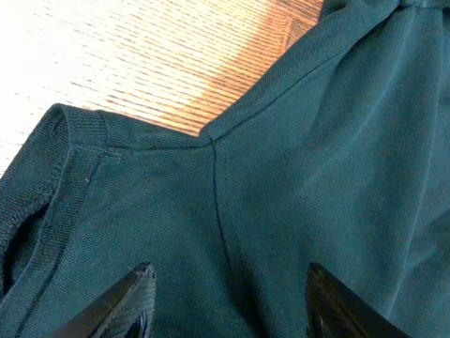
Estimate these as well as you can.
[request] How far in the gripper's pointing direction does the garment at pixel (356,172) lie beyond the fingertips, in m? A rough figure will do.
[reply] ~0.10 m.
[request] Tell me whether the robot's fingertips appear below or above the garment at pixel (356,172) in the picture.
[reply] Below.
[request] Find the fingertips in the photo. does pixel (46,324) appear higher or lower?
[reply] Lower.
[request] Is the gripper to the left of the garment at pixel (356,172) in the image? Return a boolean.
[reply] True
